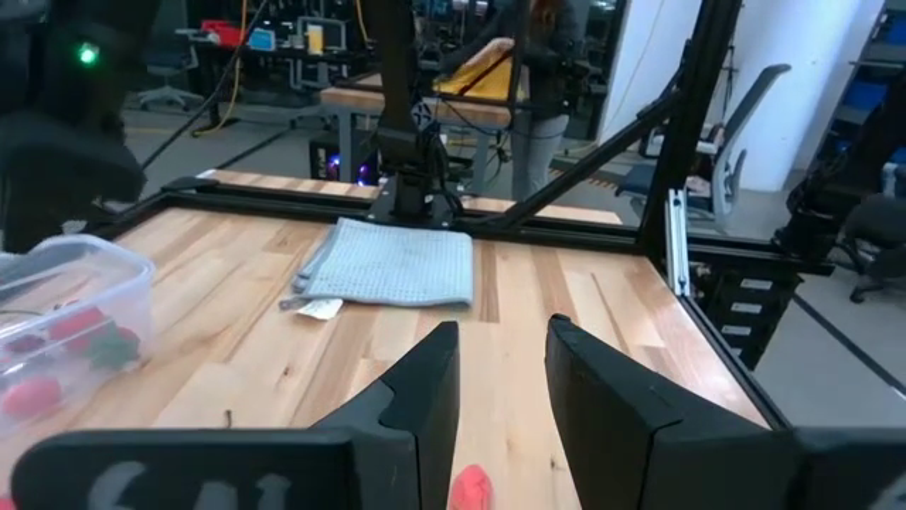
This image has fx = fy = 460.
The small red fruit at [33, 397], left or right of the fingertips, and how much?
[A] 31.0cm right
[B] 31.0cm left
B
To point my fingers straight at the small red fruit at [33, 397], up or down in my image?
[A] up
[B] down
B
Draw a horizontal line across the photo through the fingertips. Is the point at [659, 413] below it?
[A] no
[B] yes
B
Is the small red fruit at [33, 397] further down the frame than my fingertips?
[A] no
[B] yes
B
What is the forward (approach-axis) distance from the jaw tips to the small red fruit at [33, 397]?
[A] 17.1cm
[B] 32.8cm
A
